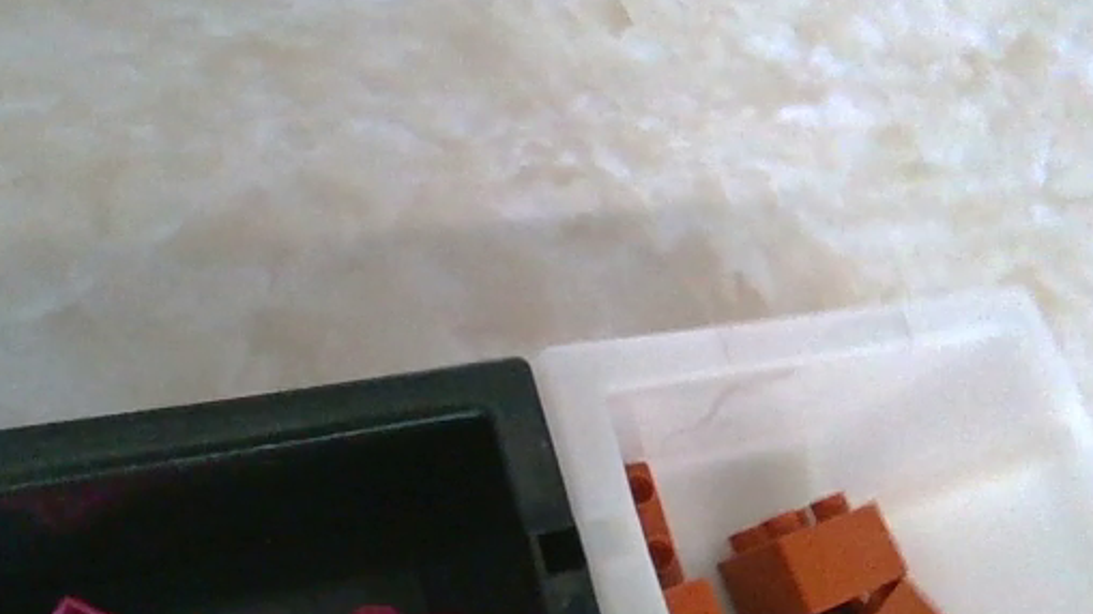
0.8 cm of clearance, enough for the orange brick at (806, 574)? Return JSON.
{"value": false}

What's the distance from my viewpoint to the black tray in cm? Return JSON.
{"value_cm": 16.3}

What is the longest dimension of the orange brick at (806, 574) in cm? Return JSON.
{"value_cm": 4.2}

